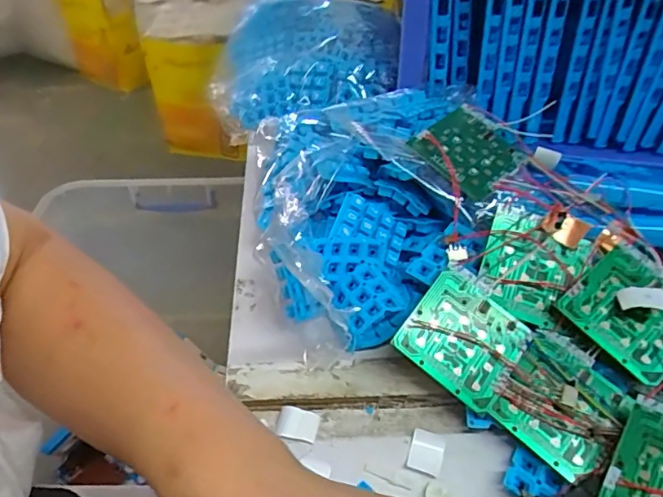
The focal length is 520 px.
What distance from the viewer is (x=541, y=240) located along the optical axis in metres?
0.364

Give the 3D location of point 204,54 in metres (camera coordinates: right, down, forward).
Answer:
(-0.349, -0.532, 1.410)

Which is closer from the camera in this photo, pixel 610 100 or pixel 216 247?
pixel 610 100

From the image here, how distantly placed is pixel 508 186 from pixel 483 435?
0.574ft

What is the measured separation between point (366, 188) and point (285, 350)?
0.154 metres

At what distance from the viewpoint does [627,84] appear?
505mm

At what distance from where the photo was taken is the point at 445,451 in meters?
0.334

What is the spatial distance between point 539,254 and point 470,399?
0.365 ft

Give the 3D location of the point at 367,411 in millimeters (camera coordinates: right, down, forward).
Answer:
(24, 110, 354)

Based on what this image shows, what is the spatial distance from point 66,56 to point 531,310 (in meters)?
2.346

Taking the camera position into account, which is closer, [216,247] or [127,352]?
[127,352]

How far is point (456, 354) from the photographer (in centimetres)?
33.7

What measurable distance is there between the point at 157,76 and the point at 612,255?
5.146ft

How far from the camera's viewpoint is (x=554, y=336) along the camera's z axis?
1.154 feet

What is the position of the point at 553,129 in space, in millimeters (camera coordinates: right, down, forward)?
(227, -123, 545)

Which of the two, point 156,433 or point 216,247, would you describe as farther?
point 216,247

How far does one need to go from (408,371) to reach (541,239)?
0.129 meters

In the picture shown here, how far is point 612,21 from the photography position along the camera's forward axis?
1.554 ft

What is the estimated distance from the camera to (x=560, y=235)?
362mm

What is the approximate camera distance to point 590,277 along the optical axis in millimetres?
356

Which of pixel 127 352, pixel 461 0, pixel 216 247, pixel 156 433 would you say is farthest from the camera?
pixel 216 247

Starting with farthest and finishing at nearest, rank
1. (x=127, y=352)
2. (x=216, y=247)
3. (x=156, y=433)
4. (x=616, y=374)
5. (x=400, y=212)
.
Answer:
(x=216, y=247) → (x=400, y=212) → (x=616, y=374) → (x=127, y=352) → (x=156, y=433)

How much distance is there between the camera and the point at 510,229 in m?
0.365
